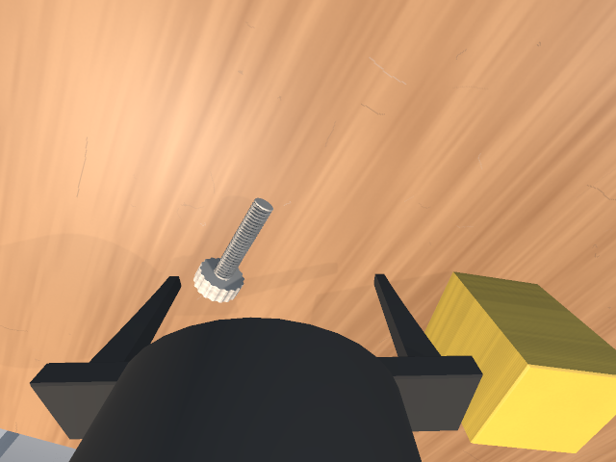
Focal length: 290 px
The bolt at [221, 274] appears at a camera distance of 116 mm.
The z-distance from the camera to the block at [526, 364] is 87 mm.
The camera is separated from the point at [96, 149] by 106 mm.
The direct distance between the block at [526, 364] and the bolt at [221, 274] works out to 107 mm.
